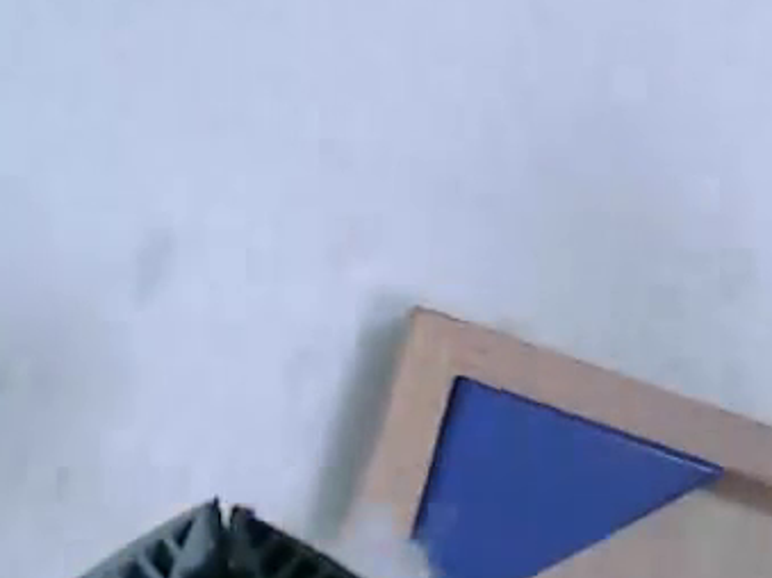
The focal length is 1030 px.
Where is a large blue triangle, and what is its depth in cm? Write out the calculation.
Location: (534, 483)
Edge pixels: (491, 387), (578, 552)
Span in the image = √((578 − 491)² + (552 − 387)²) = 187 px
True span ≈ 3.1 cm
Depth = focal length × true span / span in the image = 1030 × 3.1 / 187 = 17.1 cm
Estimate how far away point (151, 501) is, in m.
0.171
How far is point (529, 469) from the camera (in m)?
0.175
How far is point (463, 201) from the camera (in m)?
0.181
